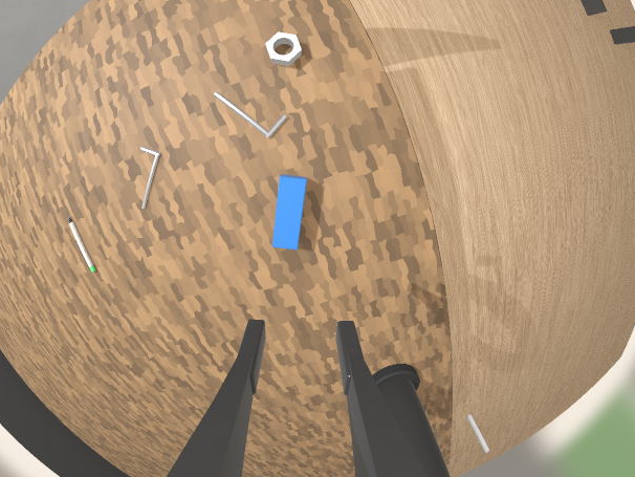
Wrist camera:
lateral and vertical end effector move to the nut:
2.3 cm left / 19.3 cm up
the pen sideways distance from gripper:
31.6 cm left
the hex key at 152,172 offset from gripper (L/R):
17.2 cm left
the block L-R distance from jaws:
1.3 cm left
sideways alignment to the spot at pixel 271,66:
3.2 cm left
depth to the spot at pixel 271,66:
23.1 cm
